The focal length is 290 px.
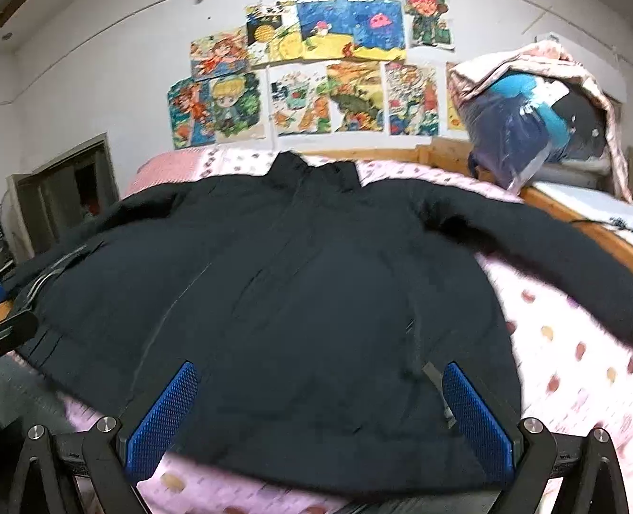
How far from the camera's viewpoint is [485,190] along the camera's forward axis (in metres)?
0.526

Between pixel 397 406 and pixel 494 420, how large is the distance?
4.32 inches

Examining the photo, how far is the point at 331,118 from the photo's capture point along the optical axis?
4.183ft

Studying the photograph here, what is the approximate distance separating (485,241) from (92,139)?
78.62 inches

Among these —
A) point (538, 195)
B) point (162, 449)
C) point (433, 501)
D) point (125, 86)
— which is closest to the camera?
point (162, 449)

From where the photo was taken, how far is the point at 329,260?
270 mm

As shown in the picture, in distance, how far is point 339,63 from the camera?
1151 millimetres

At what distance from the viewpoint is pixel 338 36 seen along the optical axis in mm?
1088

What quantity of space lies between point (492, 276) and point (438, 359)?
139 mm

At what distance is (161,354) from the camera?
17.8cm

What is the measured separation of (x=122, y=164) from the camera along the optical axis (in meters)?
1.384

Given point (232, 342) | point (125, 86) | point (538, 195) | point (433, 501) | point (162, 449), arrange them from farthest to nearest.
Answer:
point (125, 86) > point (538, 195) > point (232, 342) > point (433, 501) > point (162, 449)

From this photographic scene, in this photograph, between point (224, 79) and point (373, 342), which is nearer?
point (373, 342)

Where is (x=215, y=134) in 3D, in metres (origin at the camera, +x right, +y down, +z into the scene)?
(-0.503, -0.624, 1.316)

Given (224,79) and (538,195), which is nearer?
(538,195)

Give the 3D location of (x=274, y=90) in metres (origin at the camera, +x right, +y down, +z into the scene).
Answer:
(-0.199, -0.798, 1.220)

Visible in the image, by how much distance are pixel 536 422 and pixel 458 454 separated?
3.91 inches

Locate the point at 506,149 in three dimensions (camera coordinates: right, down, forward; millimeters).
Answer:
(433, -256, 535)

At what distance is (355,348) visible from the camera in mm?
191

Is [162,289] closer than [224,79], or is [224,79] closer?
[162,289]

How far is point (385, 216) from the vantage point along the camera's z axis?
1.541 feet

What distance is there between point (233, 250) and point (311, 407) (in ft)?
0.639

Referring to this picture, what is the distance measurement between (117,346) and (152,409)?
0.149 meters
